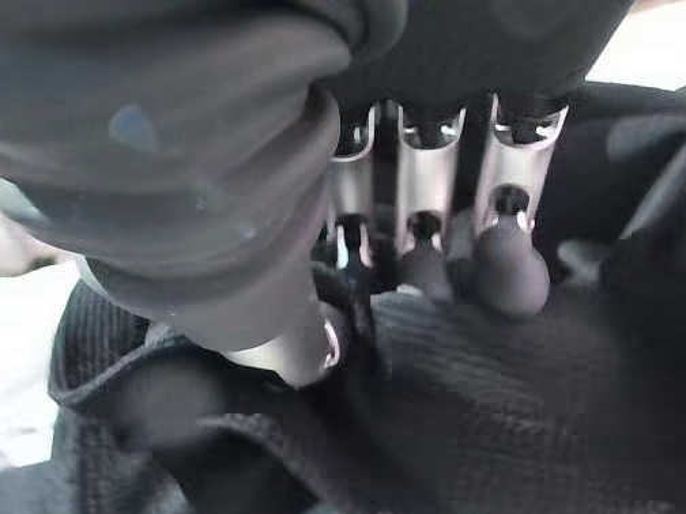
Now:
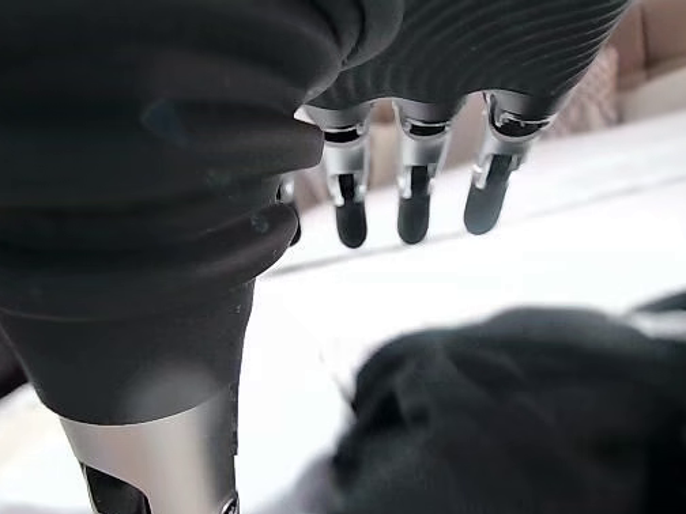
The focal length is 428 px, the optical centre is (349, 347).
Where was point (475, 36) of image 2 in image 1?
on the gripper
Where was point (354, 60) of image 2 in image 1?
on the gripper
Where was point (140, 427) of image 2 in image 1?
moved
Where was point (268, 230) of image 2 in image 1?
on the gripper
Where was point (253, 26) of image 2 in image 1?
on the gripper
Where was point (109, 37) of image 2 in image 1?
on the gripper
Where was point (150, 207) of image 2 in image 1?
on the gripper
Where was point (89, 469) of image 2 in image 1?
on the gripper
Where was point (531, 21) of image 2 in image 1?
on the gripper
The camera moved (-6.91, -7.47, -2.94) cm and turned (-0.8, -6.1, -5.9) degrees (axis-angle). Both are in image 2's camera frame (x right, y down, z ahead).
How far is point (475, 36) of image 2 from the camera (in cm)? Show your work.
In image 1: it moves with the camera, so can't triangulate
Depth by eye ≈ 7.5 cm
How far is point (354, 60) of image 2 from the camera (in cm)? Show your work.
In image 1: it moves with the camera, so can't triangulate
Depth by eye ≈ 6.3 cm
